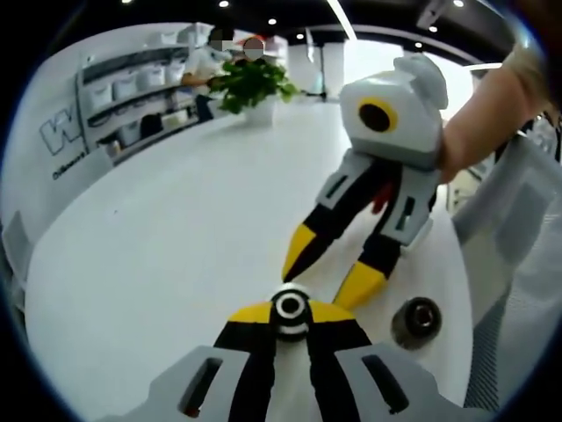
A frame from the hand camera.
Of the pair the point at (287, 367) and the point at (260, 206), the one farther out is the point at (260, 206).
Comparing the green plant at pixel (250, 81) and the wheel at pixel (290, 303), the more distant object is the green plant.
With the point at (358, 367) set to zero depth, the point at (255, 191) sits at 9.5 inches.
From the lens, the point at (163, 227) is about 8.9 inches away.
